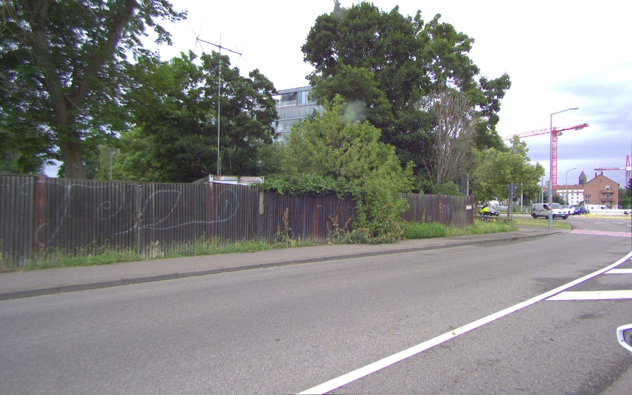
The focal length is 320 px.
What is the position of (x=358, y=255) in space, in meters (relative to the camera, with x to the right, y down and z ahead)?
(1.21, 1.62, 9.82)

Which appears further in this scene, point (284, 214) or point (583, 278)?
point (284, 214)

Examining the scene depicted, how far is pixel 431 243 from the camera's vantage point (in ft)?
40.8

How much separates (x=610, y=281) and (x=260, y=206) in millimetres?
9023

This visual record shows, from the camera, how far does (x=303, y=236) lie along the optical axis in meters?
11.9

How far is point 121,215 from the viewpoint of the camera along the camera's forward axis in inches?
333

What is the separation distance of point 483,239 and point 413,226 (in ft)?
10.4

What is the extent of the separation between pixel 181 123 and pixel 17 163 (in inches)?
459

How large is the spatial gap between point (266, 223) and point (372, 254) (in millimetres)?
3732

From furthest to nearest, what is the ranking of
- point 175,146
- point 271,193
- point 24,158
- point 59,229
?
point 175,146 → point 24,158 → point 271,193 → point 59,229

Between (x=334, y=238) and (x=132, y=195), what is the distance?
6.77 metres

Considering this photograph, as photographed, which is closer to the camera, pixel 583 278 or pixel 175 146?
pixel 583 278

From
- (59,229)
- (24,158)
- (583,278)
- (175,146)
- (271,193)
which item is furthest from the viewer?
(175,146)

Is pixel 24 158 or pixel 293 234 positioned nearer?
pixel 293 234

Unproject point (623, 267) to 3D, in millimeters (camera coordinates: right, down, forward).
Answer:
(7564, 1597, 8028)

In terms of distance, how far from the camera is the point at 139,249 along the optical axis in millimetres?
8751

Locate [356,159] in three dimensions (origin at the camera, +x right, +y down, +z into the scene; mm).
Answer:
(1832, -1827, 15390)

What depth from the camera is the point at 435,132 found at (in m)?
19.4

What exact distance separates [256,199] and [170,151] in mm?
22689

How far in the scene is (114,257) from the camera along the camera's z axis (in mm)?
8168

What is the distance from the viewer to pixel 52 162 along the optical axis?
726 inches

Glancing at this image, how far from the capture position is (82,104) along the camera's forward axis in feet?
46.4

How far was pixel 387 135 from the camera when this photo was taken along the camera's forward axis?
2104cm
